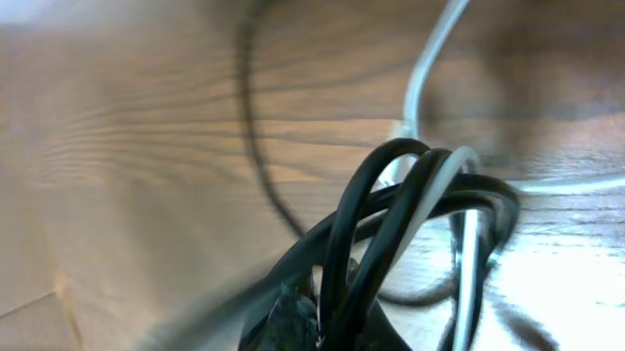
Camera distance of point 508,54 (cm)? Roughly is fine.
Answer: 13 cm
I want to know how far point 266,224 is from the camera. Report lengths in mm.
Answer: 255 mm
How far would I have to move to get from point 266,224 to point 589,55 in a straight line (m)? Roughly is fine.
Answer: 0.21 m
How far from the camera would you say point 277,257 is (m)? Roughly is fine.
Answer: 0.26 m
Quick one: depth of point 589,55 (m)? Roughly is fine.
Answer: 0.11 m
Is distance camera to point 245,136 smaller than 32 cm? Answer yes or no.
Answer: yes
